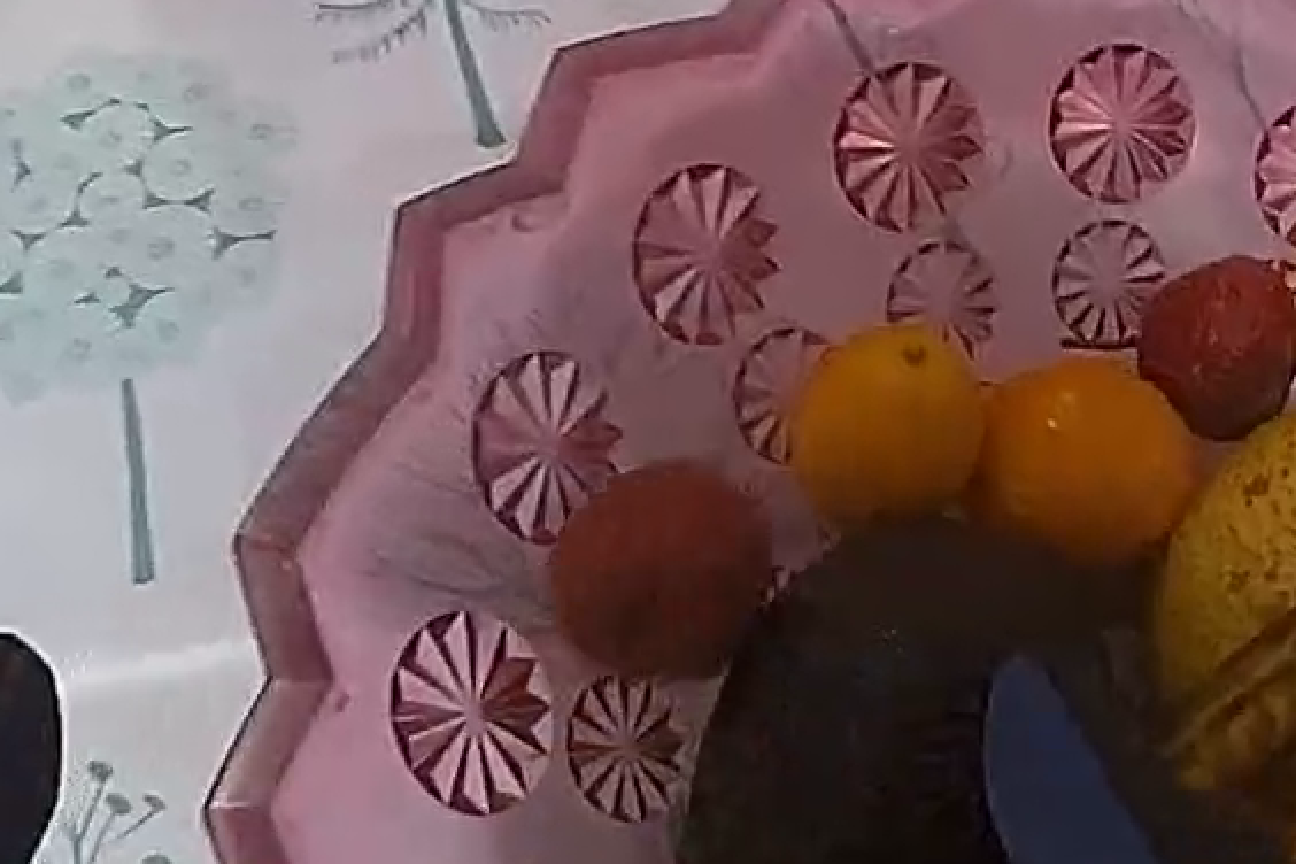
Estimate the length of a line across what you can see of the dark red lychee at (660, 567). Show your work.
Real span ≈ 3.5 cm
Edge pixels: (592, 664), (725, 477)
Apparent span = √((725 - 592)² + (664 - 477)²) = 229 px
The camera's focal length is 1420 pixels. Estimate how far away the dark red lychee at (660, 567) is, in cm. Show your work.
Distance = focal length · real span / apparent span = 1420 · 3.5 / 229 = 21.7 cm
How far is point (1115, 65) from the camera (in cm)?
24.1
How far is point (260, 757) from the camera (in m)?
0.169
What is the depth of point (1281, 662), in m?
0.153
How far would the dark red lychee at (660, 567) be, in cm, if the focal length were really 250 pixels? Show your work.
Distance = focal length · real span / apparent span = 250 · 3.5 / 229 = 3.8 cm
